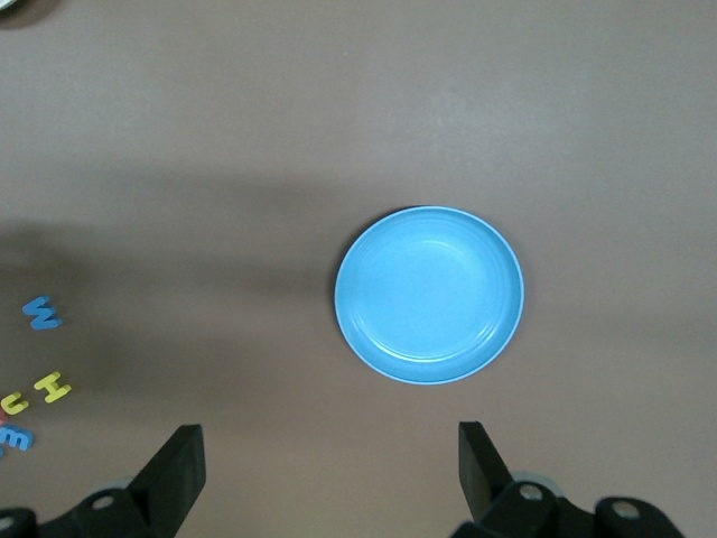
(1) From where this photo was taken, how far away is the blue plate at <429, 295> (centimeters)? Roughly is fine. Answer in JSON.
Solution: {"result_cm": 47}
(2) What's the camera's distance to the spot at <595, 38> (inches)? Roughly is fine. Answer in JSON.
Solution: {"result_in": 16}
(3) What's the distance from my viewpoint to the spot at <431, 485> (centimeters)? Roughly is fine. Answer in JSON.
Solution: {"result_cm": 54}
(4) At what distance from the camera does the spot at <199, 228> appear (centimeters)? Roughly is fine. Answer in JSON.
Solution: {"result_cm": 47}
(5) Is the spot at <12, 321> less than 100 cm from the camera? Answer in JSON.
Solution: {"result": true}
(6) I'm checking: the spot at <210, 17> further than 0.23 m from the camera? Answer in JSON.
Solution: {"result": true}
